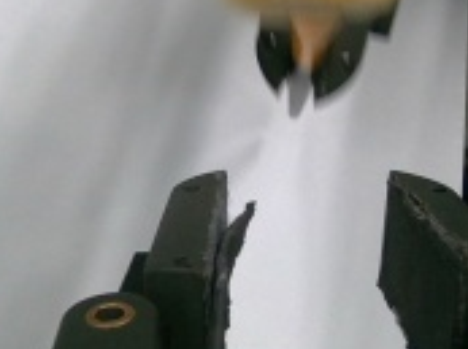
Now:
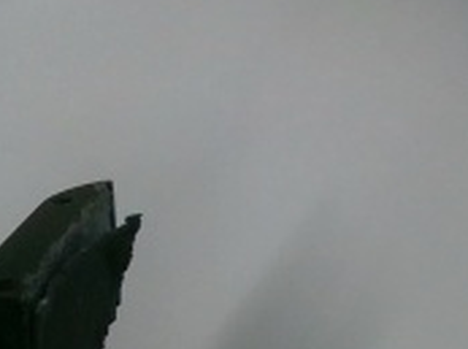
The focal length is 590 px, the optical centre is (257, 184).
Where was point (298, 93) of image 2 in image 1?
[33, 298]
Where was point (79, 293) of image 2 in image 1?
on the gripper
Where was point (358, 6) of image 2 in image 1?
[82, 135]
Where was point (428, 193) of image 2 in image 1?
out of view
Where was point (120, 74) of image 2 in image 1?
out of view
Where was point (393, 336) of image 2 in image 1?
out of view
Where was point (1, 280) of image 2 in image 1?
on the gripper
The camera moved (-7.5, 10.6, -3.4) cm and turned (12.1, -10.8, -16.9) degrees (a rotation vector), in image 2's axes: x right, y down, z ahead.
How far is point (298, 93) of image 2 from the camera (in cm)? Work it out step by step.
Match in image 1: (33, 298)
Lens distortion: small
Without the rotation = (33, 298) rotated by (-12.1, 10.8, 16.9) degrees = (103, 367)
Parallax in y = 367 - 93 = 274 px
Pixels from centre = 367 - 184 = 183 px
Depth = (focal length * move down - pixels from centre * move ahead) / parallax = (590 * 10.6 - 183 * (-3.4)) / 274 = (6254 - (-622.2)) / 274 = 6876.2 / 274 = 25.1 cm
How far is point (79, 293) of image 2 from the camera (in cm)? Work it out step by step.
Match in image 1: it moves with the camera, so can't triangulate
Depth by eye ~ 8.1 cm
